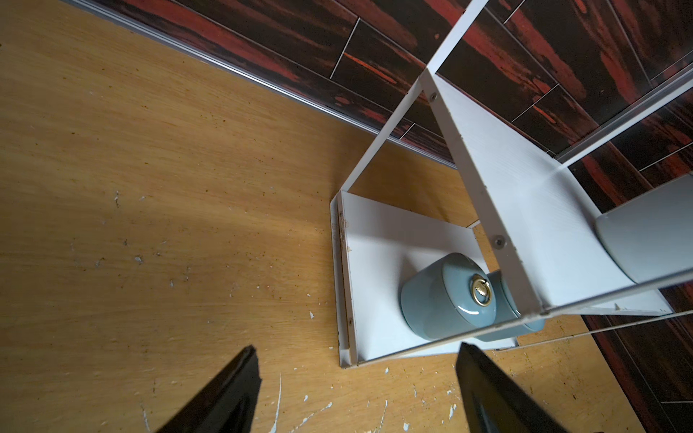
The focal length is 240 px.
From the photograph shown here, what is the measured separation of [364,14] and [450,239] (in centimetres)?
35.8

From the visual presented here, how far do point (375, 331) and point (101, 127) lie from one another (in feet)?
1.132

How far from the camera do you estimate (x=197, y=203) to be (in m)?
0.262

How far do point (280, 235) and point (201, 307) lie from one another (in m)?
0.107

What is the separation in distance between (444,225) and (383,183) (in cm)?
13.0

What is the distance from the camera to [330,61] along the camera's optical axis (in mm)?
425

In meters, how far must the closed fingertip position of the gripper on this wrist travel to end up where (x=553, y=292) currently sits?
0.107

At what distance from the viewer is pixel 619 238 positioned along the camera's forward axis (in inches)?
8.70

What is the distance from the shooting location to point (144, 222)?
228mm

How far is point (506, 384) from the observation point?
2.54 inches

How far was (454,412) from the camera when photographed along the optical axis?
11.82 inches

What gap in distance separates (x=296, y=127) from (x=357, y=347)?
1.078 feet

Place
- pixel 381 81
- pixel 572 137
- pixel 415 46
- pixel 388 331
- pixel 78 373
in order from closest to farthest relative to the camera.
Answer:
pixel 78 373 → pixel 388 331 → pixel 415 46 → pixel 381 81 → pixel 572 137

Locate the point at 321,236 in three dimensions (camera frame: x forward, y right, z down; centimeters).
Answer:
(32.6, -4.5, 2.2)

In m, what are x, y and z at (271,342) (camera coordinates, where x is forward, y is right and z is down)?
(0.233, -0.080, 0.111)

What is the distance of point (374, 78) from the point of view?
46.2cm

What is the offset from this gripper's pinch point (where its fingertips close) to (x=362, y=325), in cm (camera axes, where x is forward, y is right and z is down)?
(15.7, 0.8, 5.3)

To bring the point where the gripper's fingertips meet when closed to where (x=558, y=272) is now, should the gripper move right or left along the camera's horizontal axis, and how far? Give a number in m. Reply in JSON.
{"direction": "right", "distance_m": 0.118}

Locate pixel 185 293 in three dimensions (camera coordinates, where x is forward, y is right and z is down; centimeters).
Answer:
(21.7, -15.2, 6.3)

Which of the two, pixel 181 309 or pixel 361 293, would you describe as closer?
pixel 181 309

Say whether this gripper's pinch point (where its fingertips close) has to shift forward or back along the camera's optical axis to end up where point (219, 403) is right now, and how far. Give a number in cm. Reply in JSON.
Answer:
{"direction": "back", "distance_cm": 2.7}

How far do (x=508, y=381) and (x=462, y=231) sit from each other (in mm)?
419

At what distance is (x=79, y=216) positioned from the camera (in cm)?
20.5

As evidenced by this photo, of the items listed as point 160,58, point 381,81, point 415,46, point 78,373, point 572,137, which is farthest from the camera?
point 572,137

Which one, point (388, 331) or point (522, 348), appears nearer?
point (388, 331)

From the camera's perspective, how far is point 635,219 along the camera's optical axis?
0.709ft

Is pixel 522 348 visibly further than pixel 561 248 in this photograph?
Yes
